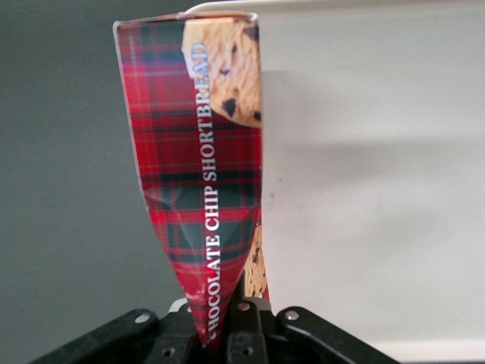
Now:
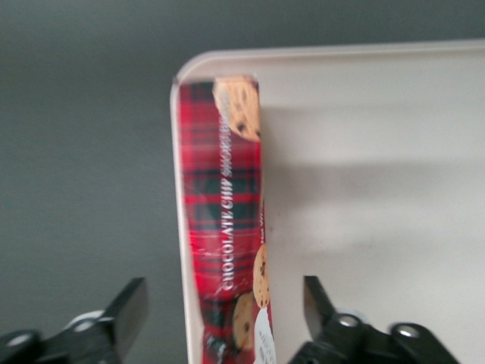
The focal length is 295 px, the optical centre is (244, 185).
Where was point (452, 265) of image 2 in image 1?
[449, 225]
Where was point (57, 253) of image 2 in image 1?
[70, 216]
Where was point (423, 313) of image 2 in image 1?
[420, 271]
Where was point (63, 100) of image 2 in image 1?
[70, 66]
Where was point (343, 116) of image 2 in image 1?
[346, 79]
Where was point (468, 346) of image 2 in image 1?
[460, 301]
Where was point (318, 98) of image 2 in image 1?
[321, 61]
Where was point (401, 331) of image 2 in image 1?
on the gripper
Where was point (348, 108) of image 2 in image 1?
[351, 71]
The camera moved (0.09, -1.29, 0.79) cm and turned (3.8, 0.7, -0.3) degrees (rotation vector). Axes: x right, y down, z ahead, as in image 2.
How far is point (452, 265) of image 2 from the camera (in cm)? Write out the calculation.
Same point in image 1: (449, 225)
Lens distortion: small
Corrected for the turn = (449, 225) rotated by (-3.8, -0.7, 0.3) degrees = (446, 246)
Parallax in y = 246 - 265 = -19 px
Pixels from centre = 246 - 185 = 61 px
Depth = (focal length * move down - pixels from centre * move ahead) / parallax = (295 * (-1.29) - 61 * 0.79) / (-19) = (-380.55 - 48.19) / (-19) = -428.74 / (-19) = 22.6 cm
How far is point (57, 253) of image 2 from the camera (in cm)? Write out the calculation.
Same point in image 1: (70, 216)
Lens distortion: small
Corrected for the turn = (70, 216) rotated by (-3.8, -0.7, 0.3) degrees = (63, 235)
Parallax in y = 235 - 253 = -18 px
Pixels from centre = 235 - 185 = 50 px
Depth = (focal length * move down - pixels from centre * move ahead) / parallax = (295 * (-1.29) - 50 * 0.79) / (-18) = (-380.55 - 39.5) / (-18) = -420.05 / (-18) = 23.3 cm
